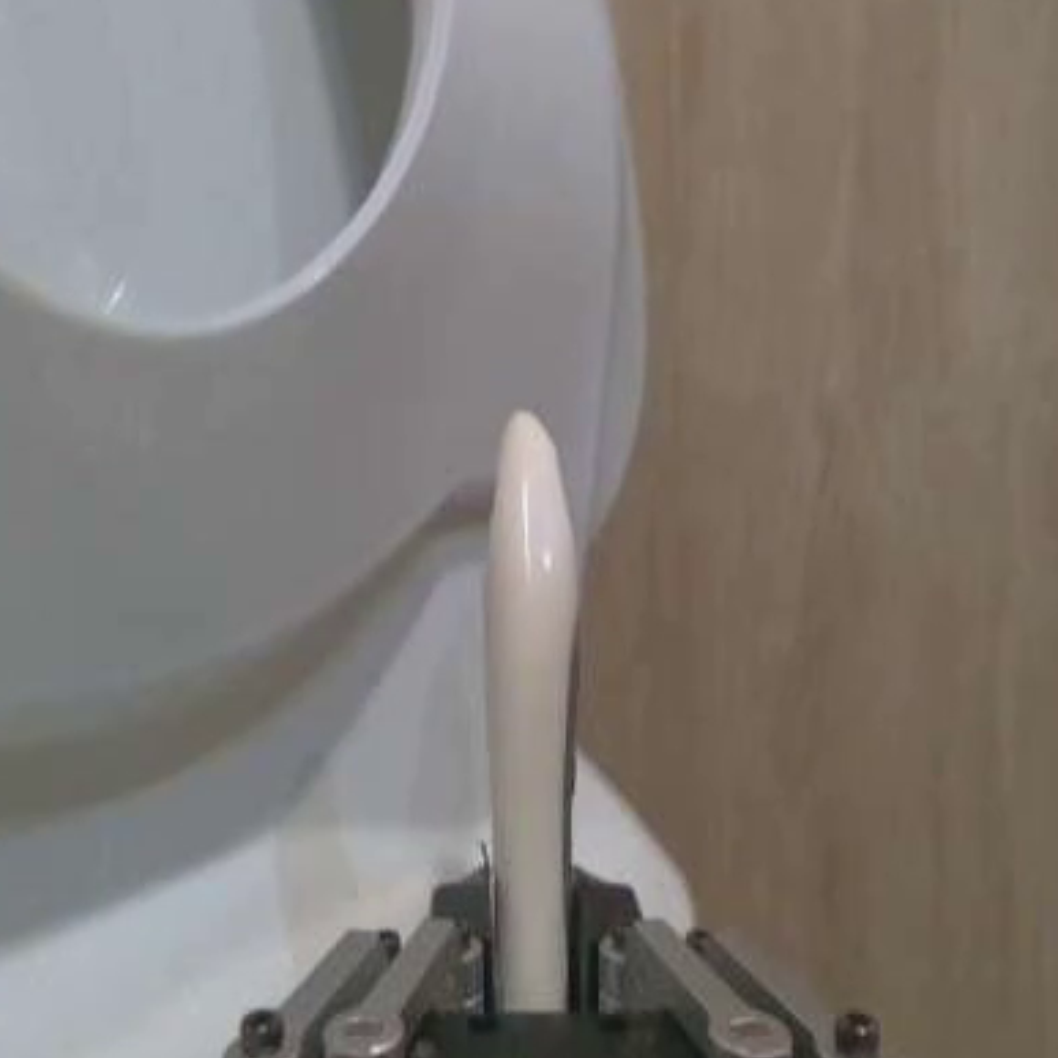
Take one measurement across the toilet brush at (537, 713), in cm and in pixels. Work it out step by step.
True size ≈ 1.8 cm
Endpoints: (487, 713), (572, 713)
Size in the image = 572 - 487 = 85 px
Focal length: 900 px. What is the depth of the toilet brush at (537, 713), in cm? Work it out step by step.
Distance = focal length * true size / size in the image = 900 * 1.8 / 85 = 19.1 cm
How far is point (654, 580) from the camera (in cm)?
64.2
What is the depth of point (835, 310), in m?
0.56
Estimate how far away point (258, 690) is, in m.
0.25
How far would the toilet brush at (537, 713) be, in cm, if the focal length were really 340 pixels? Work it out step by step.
Distance = focal length * true size / size in the image = 340 * 1.8 / 85 = 7.2 cm
